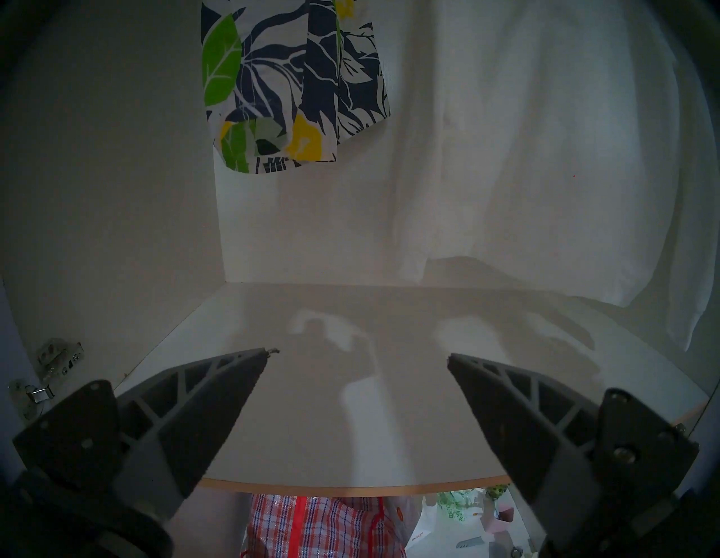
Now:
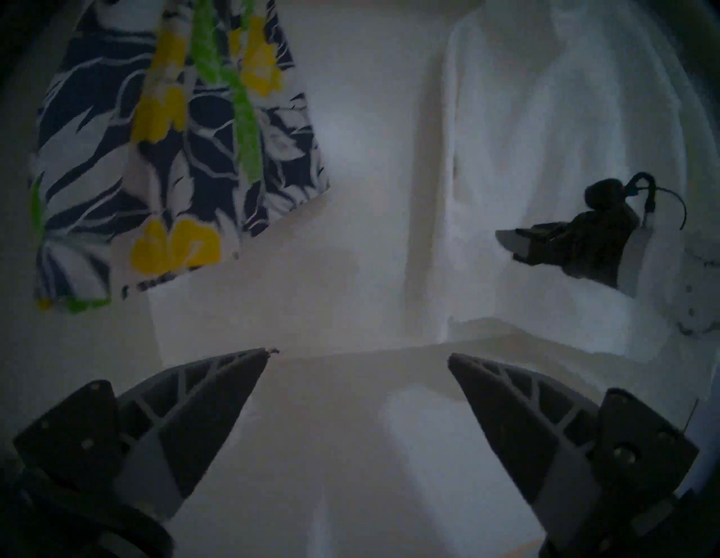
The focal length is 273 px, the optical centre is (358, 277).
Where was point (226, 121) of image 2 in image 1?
[330, 31]
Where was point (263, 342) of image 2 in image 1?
[329, 265]
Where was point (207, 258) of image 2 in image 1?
[310, 155]
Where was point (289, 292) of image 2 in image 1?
[358, 218]
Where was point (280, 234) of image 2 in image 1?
[354, 159]
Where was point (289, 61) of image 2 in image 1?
out of view
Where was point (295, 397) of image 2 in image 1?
[360, 312]
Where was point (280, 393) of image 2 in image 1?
[346, 308]
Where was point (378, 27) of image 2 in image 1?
out of view
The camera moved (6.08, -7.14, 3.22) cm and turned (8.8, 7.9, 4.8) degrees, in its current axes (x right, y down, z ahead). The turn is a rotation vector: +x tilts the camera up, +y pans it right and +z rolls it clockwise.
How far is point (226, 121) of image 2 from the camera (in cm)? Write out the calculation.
In image 1: (330, 31)
Lens distortion: too large to triangulate
Depth by eye ≈ 32.0 cm
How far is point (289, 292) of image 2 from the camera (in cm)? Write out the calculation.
In image 1: (358, 218)
Lens distortion: small
With the camera's turn undone = (358, 218) rotated by (-8.8, -7.9, -4.8) degrees = (317, 262)
Parallax in y = 262 − 292 = -30 px
Pixels from centre = 262 − 277 = -15 px
Depth = (focal length × move down − pixels from centre × move ahead) ÷ parallax = (273 × (-7.14) − (-15) × 3.22) ÷ (-30) = (-1949.22 − (-48.3)) ÷ (-30) = -1900.92 ÷ (-30) = 63.4 cm
